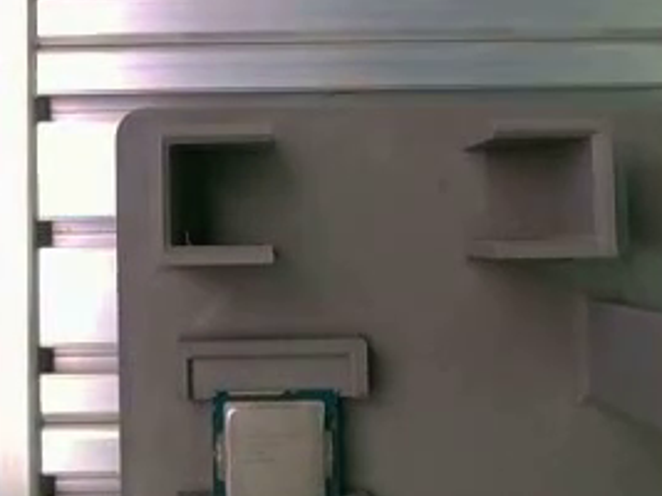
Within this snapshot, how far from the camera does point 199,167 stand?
0.996 ft

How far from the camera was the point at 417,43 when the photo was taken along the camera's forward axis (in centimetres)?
31.6

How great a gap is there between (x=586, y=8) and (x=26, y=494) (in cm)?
23.7

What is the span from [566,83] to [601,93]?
0.038 ft

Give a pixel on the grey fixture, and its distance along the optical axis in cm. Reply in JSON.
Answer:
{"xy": [454, 373], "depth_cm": 31.1}

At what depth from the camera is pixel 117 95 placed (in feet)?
1.016

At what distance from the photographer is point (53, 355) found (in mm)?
310

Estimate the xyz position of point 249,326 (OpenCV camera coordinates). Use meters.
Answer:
(-0.026, 0.024, 0.306)

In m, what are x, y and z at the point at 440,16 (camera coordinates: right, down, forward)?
(0.035, -0.075, 0.317)

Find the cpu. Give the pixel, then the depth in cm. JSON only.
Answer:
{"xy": [273, 452], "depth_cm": 29.4}

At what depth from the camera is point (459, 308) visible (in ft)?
1.021

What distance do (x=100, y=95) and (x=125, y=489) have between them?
124 mm

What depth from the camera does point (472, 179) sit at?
0.311m

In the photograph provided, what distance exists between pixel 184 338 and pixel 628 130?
6.05 inches

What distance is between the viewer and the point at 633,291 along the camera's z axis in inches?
12.44

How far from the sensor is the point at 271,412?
293mm
